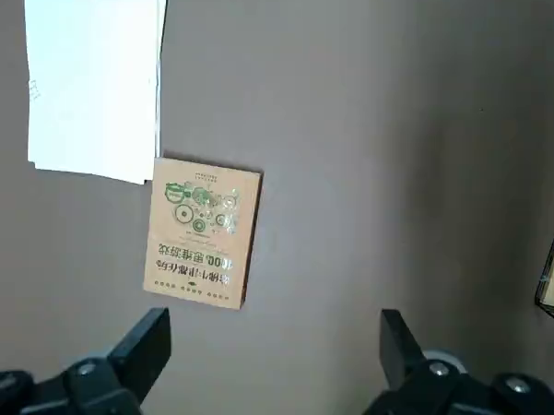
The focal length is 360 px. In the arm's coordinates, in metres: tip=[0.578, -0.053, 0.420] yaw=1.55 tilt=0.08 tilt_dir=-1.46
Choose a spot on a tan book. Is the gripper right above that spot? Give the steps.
Tan book: pixel (203, 233)
Where the gripper would land: (316, 194)
Offset right in the image ≈ -0.183 m
Offset up in the image ≈ -0.064 m
Image right, in the arm's axes = (cos(yaw), sin(yaw)) = (cos(1.55), sin(1.55)) = (0.021, 1.000)
Image up, in the arm's axes = (-sin(yaw), cos(yaw)) = (-1.000, 0.021)
Move = offset right × image right + offset up × image up = -0.183 × (0.021, 1.000) + (-0.064) × (-1.000, 0.021) = (0.060, -0.184) m
New position = tip + move = (0.578, -0.053) + (0.060, -0.184) = (0.638, -0.237) m
Length of the move = √(0.060² + (-0.184)²) = 0.194 m
Lined up (within 0.02 m)? 0.194 ≥ 0.02, so no
